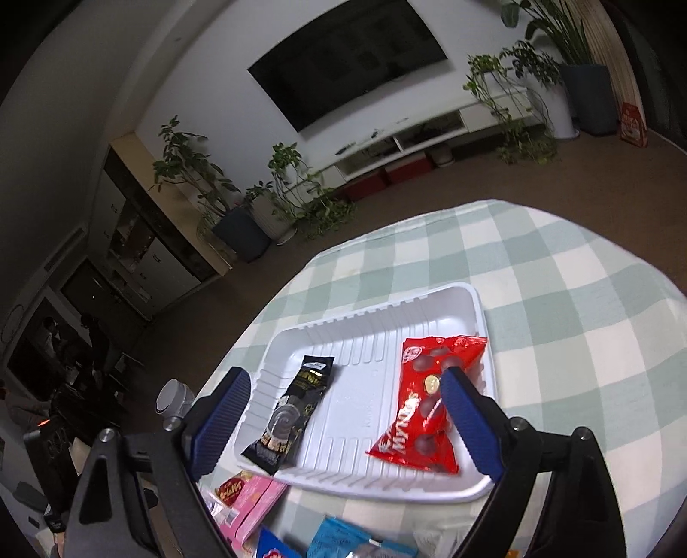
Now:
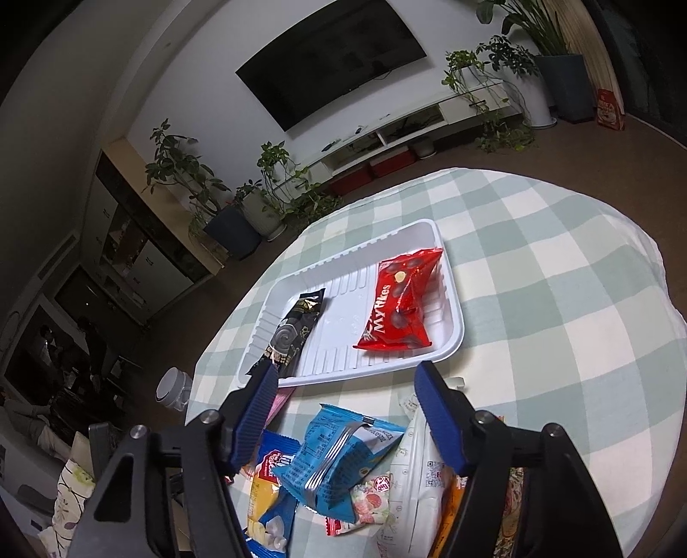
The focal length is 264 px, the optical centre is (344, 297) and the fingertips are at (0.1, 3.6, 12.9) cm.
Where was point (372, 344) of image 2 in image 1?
[388, 456]
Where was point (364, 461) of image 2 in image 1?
out of view
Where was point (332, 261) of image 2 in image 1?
[344, 320]
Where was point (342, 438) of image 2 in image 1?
out of view
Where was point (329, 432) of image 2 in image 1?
[333, 555]
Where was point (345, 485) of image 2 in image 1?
out of view
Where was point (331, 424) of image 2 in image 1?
[335, 547]
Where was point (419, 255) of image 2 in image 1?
[456, 347]
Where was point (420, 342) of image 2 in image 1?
[446, 469]
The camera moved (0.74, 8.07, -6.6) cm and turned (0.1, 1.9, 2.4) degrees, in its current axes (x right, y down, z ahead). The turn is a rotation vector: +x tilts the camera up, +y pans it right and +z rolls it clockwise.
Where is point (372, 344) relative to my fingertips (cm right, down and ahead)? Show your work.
In image 1: (388, 456)
Lens distortion: too large to triangulate
Estimated depth ≈ 24.8 cm
Right of the camera = (x − centre x) × depth ÷ focal length = (372 − 344) × 24.8 ÷ 264 = 2.6 cm
Down from the camera = (y − centre y) × depth ÷ focal length = (344 − 297) × 24.8 ÷ 264 = 4.4 cm
Offset = (right, down, depth) − fingertips = (2.6, 4.4, 24.8) − (0.1, 3.6, 12.9) = (2.5, 0.8, 11.9) cm
Is that point where the fingertips would close? no
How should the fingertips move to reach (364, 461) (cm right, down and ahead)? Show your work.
In image 1: out of view, so can't triangulate
Estimated depth ≈ 17.2 cm
Right of the camera ≈ 1.5 cm
Down from the camera ≈ 12.4 cm
Offset = (right, down, depth) − fingertips = (1.5, 12.4, 17.2) − (0.1, 3.6, 12.9) = (1.4, 8.8, 4.3) cm
Is that point where the fingertips would close? no
